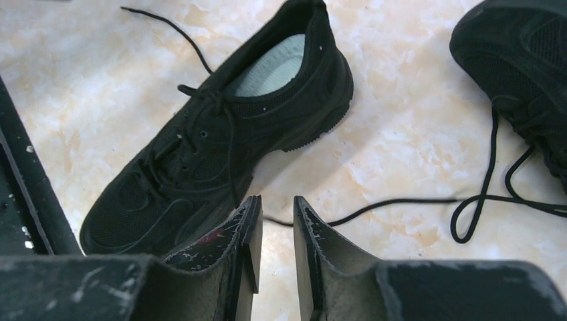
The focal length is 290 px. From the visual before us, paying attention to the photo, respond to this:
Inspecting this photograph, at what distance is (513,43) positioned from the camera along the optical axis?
0.643 ft

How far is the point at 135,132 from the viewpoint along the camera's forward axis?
0.32 m

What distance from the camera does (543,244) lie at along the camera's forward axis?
9.37 inches

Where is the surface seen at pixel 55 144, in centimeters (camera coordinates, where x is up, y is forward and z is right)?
(2.0, 32.9, -26.3)

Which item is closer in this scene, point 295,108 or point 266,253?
point 295,108

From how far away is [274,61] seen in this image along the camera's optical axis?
24.3cm

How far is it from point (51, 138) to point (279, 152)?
269mm

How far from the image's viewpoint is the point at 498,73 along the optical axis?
21.2cm

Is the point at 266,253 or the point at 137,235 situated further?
the point at 266,253

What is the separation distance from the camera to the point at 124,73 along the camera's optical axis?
0.34m

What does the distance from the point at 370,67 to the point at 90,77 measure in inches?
12.94

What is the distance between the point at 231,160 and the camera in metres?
0.21

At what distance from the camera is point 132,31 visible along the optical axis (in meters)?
0.36

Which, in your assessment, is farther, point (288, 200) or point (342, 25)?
point (342, 25)

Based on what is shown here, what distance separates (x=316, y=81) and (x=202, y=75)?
164mm

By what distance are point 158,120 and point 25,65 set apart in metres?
0.21

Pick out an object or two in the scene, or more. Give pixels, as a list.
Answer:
- thin lace [374,206]

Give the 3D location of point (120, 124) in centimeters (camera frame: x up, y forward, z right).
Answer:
(4.3, 32.4, -18.5)
